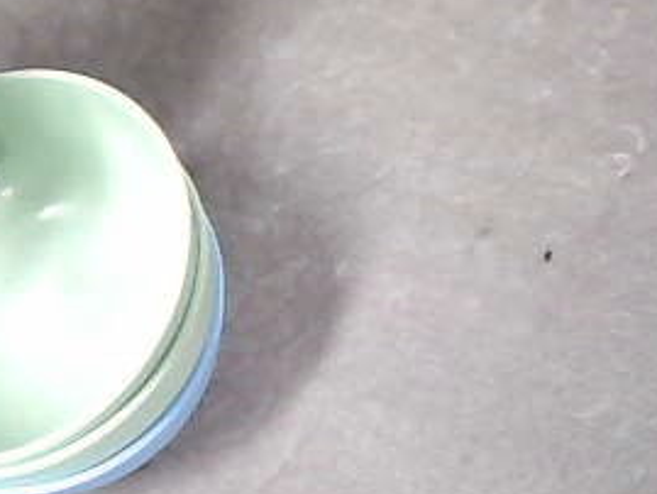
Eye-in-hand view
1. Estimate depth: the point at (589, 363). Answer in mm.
approx. 396 mm
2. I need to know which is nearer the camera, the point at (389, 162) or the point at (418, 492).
the point at (418, 492)
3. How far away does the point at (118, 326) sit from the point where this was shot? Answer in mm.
approx. 396 mm
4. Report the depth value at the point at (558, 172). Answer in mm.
approx. 432 mm
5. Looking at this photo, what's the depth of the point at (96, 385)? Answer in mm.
approx. 387 mm
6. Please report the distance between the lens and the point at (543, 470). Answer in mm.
approx. 381 mm
